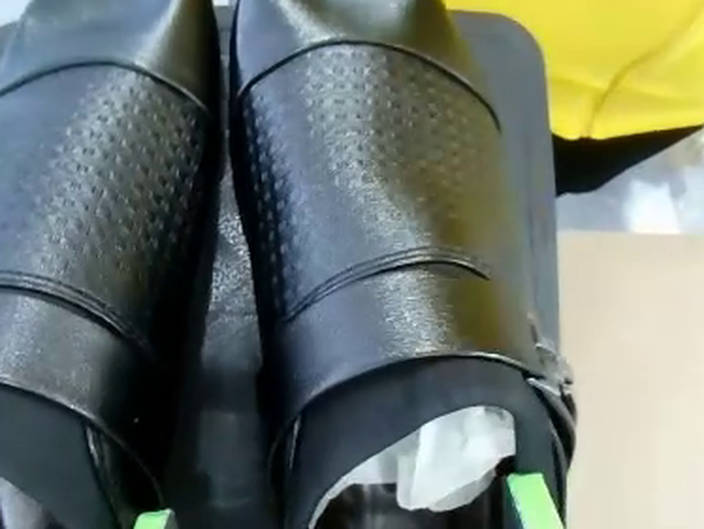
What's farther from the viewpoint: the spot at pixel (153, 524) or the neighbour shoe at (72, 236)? The neighbour shoe at (72, 236).
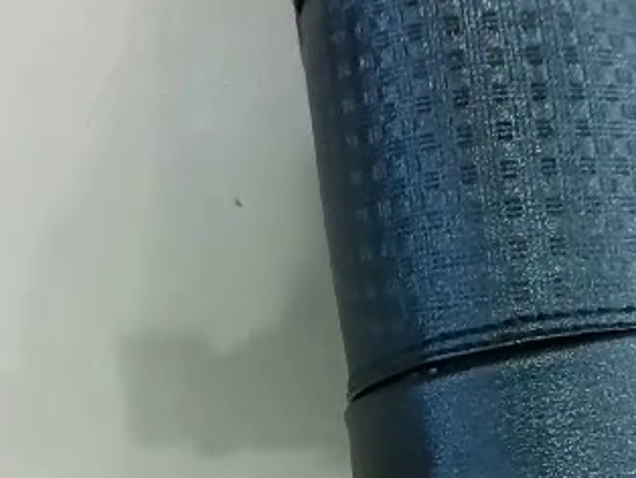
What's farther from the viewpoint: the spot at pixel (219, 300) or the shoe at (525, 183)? The spot at pixel (219, 300).
